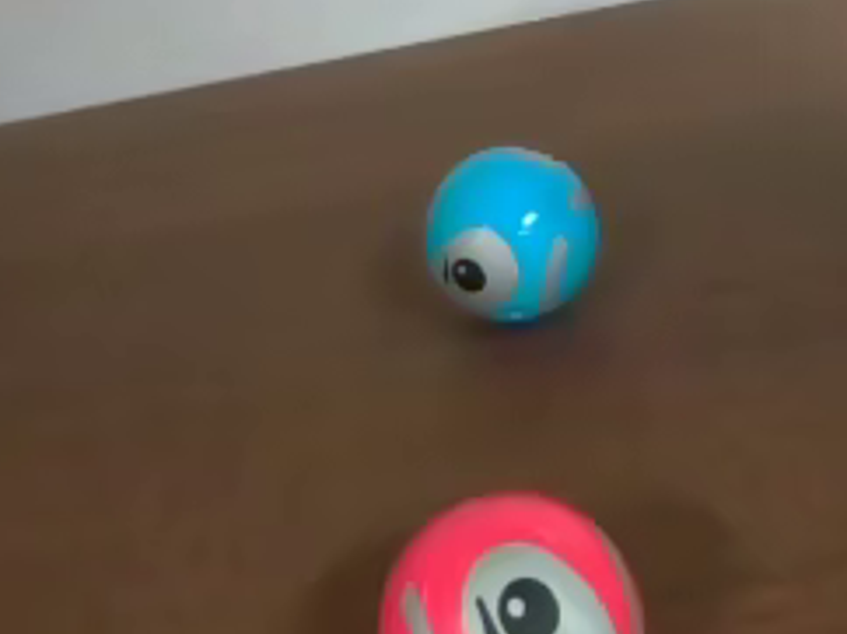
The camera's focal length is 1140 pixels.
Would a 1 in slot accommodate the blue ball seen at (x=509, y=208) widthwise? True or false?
false
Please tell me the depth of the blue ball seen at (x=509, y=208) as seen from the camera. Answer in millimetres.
370
